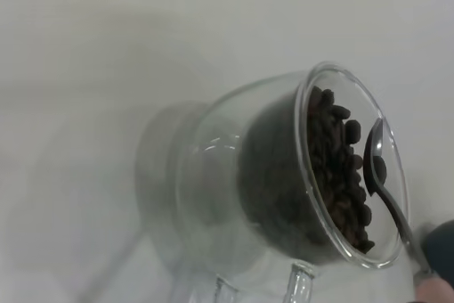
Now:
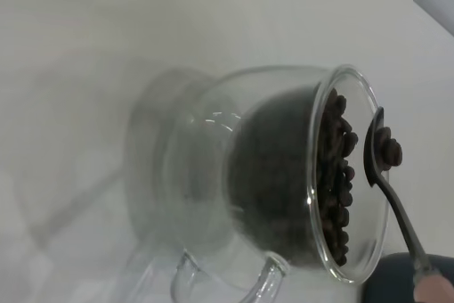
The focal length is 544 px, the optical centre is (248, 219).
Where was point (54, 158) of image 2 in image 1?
[75, 224]
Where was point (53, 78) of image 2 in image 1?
[56, 153]
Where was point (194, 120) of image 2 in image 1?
[198, 149]
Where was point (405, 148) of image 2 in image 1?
[426, 114]
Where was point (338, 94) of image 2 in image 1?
[323, 89]
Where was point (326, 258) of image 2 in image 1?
[345, 251]
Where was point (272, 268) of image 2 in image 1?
[298, 274]
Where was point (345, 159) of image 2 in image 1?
[351, 147]
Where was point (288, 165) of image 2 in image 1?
[288, 172]
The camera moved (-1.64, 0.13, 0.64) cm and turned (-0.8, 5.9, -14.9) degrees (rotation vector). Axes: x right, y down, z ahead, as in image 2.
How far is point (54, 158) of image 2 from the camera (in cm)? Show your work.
In image 1: (75, 224)
Lens distortion: small
Corrected for the turn = (75, 224) rotated by (0.8, -5.9, 14.9) degrees = (17, 163)
Parallax in x = 17 - 54 = -37 px
Pixels from centre = 17 - 248 = -231 px
Depth = (focal length · move right - pixels from centre · move ahead) / parallax = (544 · (-1.64) - (-231) · 0.64) / (-37) = (-892.16 - (-147.84)) / (-37) = -744.32 / (-37) = 20.1 cm
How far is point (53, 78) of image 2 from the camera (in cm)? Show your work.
In image 1: (56, 153)
Lens distortion: small
Corrected for the turn = (56, 153) rotated by (0.8, -5.9, 14.9) degrees = (16, 86)
Parallax in x = 16 - 53 = -37 px
Pixels from centre = 16 - 248 = -232 px
Depth = (focal length · move right - pixels from centre · move ahead) / parallax = (544 · (-1.64) - (-232) · 0.64) / (-37) = (-892.16 - (-148.48)) / (-37) = -743.68 / (-37) = 20.1 cm
